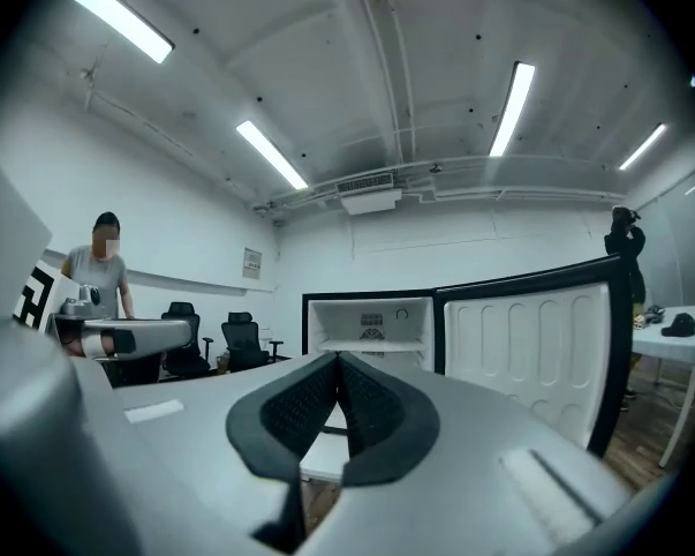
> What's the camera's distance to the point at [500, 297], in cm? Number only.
28
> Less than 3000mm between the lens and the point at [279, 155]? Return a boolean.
true
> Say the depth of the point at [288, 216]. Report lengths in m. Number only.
3.68
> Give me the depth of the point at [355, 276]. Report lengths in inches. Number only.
123
